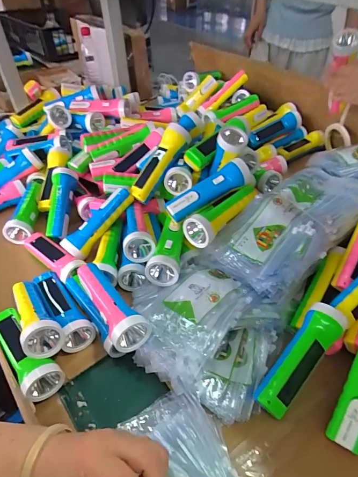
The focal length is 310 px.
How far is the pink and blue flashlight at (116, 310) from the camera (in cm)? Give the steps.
Endpoints: (84, 264), (139, 347)
True size ≈ 15.6 cm
Size in the image = sqrt((139 - 84)^2 + (347 - 264)^2) = 100 px
Depth = focal length * true size / size in the image = 310 * 15.6 / 100 = 48.4 cm
